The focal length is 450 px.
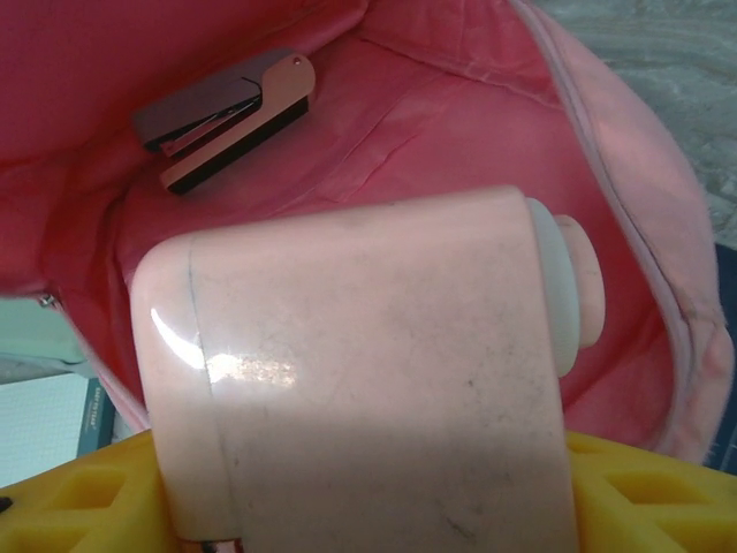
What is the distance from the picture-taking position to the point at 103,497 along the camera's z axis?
0.221 feet

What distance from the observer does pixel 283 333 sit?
0.06 meters

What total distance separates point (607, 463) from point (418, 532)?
0.107 ft

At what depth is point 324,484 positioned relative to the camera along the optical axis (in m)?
0.06

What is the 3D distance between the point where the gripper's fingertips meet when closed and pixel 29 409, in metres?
0.40

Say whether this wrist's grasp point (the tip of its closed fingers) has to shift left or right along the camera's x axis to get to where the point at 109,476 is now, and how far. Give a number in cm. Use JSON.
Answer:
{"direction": "left", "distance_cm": 4.1}

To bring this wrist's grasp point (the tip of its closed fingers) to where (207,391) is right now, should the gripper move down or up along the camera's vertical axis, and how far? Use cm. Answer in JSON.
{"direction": "up", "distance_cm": 1.9}

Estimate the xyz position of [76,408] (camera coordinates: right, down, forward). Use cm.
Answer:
(-23.2, 10.4, 35.2)

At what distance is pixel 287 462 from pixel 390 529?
0.02 metres

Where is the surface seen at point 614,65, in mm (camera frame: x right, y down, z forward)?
(204, -177, 372)

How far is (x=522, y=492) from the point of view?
0.209 feet

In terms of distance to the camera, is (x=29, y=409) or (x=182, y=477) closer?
(x=182, y=477)

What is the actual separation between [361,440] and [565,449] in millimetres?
29

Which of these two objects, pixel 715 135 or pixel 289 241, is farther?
pixel 715 135

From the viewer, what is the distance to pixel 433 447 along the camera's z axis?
0.204ft

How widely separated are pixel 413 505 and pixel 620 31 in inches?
17.88

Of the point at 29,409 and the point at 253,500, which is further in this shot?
the point at 29,409

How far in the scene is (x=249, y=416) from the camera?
6.3 centimetres

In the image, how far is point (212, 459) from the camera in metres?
0.06

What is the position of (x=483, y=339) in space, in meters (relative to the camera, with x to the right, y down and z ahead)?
(0.016, 0.009, 0.062)

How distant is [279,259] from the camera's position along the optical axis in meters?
0.06

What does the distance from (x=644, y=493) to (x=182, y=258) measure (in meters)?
0.07

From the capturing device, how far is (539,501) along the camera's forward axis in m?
0.06

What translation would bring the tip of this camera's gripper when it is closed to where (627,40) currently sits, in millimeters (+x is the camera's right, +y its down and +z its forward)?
(217, -236, 285)
